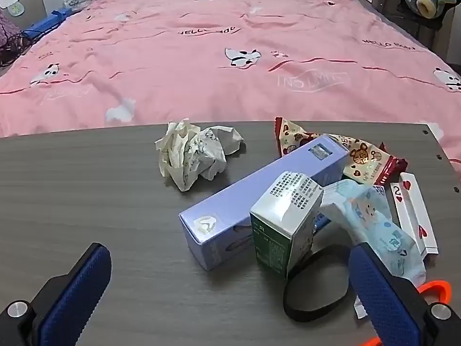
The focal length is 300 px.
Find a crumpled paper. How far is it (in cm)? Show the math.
Position in the image: (197, 151)
Endpoints: (167, 125), (221, 172)
Size in pixels = sqrt((221 - 167)^2 + (172 - 125)^2) = 72 px
True size ≈ 6.8 cm
Distance from the camera = focal length * true size / size in pixels = 300 * 6.8 / 72 = 28.3 cm
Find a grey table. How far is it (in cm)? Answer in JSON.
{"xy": [36, 209], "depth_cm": 27.1}
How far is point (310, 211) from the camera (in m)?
0.159
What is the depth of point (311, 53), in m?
0.570
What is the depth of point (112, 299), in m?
0.206
